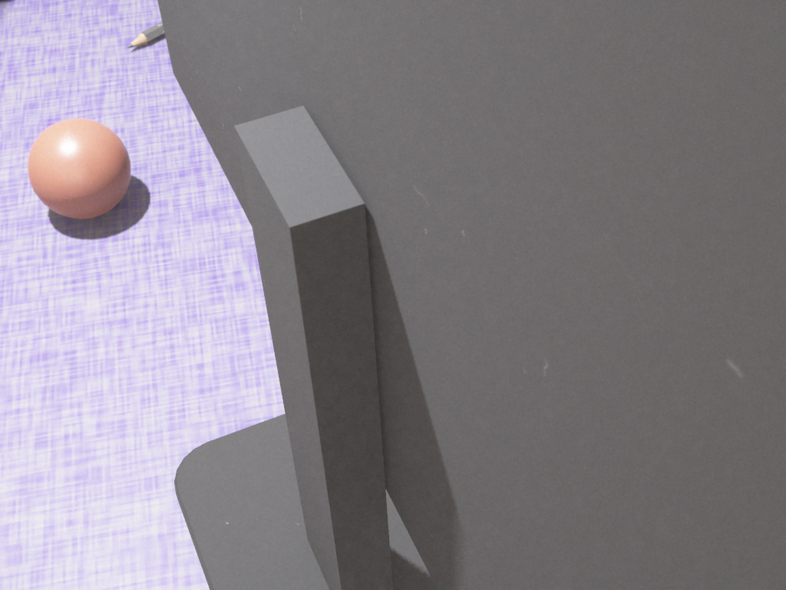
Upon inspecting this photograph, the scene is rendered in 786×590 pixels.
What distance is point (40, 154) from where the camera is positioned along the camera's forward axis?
718 millimetres

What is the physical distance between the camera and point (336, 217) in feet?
1.140

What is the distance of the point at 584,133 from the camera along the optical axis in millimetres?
197

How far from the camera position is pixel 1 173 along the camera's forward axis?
79.7 cm

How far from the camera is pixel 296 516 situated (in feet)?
1.917

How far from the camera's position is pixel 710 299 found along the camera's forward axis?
175 mm

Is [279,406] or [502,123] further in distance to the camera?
[279,406]

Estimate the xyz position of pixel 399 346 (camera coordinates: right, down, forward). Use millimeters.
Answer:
(2, 17, 372)

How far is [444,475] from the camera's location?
372 millimetres

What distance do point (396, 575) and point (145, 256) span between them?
0.292 metres

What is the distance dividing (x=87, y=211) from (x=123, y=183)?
30 millimetres

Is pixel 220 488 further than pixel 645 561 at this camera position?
Yes

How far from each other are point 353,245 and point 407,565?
25.5 cm

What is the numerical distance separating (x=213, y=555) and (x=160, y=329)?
0.172 m

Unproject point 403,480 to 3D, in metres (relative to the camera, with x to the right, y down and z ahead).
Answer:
(0.004, 0.072, 0.435)

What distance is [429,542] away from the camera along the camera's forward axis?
427 millimetres

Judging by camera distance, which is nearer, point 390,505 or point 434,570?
point 434,570

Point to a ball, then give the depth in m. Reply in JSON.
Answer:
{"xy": [79, 168], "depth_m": 0.714}
